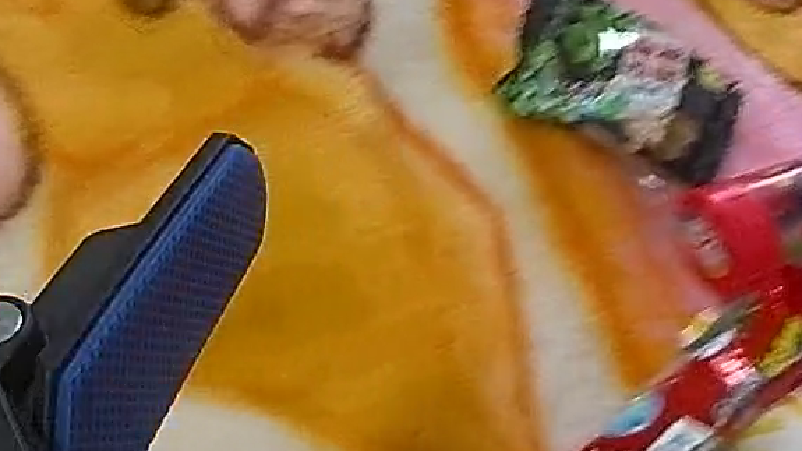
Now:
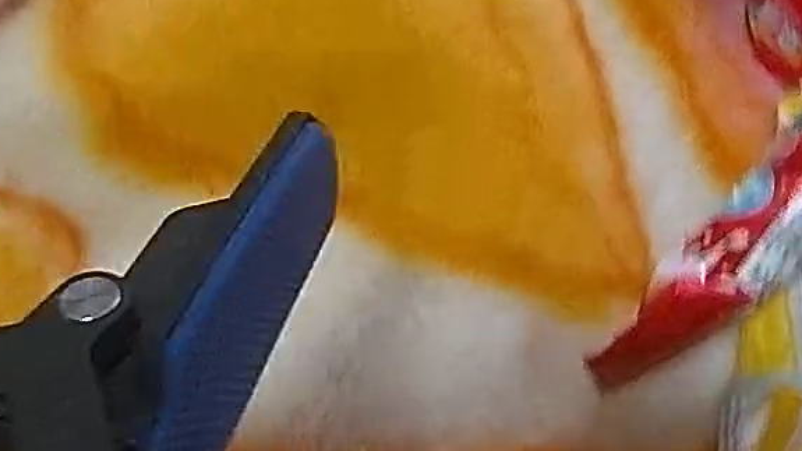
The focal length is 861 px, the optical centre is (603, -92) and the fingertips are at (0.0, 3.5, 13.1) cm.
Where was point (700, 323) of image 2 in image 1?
out of view
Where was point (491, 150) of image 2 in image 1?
[407, 362]
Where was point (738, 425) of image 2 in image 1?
out of view
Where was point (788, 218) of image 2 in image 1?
[664, 441]
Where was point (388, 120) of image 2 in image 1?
[320, 329]
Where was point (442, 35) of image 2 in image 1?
[373, 258]
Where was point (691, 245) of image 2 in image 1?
out of view
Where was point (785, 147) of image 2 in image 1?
[677, 371]
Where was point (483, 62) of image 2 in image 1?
[407, 284]
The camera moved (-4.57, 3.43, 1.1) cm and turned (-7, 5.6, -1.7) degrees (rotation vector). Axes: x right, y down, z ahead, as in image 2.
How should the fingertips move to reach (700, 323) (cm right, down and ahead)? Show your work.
Match in image 1: out of view, so can't triangulate
Estimated depth ≈ 15.4 cm
Right of the camera ≈ 1.9 cm
Down from the camera ≈ 8.1 cm
From the fingertips = (right, down, depth) - fingertips = (1.9, 8.1, 15.4) - (0.0, 3.5, 13.1) = (1.9, 4.6, 2.3) cm
Would closing now pinch that exact spot? no
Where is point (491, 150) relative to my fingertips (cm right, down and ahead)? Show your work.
Match in image 1: (407, 362)
Lens distortion: too large to triangulate
Estimated depth ≈ 18.4 cm
Right of the camera ≈ -2.5 cm
Down from the camera ≈ 5.3 cm
From the fingertips = (right, down, depth) - fingertips = (-2.5, 5.3, 18.4) - (0.0, 3.5, 13.1) = (-2.5, 1.8, 5.3) cm
Would closing now pinch that exact spot? no
